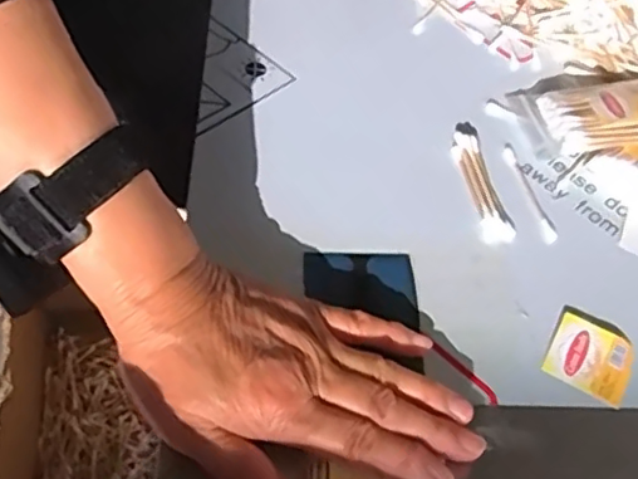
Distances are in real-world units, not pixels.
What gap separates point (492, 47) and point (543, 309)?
0.225 meters

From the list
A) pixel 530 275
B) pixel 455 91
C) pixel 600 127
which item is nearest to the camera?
pixel 530 275

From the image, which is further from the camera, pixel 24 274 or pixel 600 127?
pixel 600 127

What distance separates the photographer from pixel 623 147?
453mm

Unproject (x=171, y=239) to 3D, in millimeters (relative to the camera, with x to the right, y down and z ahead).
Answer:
(-66, 0, 335)

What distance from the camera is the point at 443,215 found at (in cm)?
42.8

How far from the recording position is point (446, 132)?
0.468 meters

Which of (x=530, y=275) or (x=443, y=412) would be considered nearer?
(x=443, y=412)

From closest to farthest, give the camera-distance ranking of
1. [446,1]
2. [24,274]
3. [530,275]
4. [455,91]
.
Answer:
[24,274] < [530,275] < [455,91] < [446,1]

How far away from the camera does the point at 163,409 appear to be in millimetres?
316

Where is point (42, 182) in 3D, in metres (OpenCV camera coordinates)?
(-0.110, -0.022, 0.300)

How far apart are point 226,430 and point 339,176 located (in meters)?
0.181

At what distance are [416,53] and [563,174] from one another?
5.45 inches

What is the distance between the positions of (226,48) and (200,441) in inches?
11.17

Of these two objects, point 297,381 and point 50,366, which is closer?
point 297,381

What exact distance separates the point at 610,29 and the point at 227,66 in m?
0.275

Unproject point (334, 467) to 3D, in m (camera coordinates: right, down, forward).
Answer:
(0.007, 0.101, 0.320)

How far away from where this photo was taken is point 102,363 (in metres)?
0.822

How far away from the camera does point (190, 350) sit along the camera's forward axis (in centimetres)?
31.4

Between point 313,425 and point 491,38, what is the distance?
1.110 feet

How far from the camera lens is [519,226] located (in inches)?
16.77

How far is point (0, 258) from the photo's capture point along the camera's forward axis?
340 millimetres

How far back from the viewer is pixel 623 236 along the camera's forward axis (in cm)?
43.0
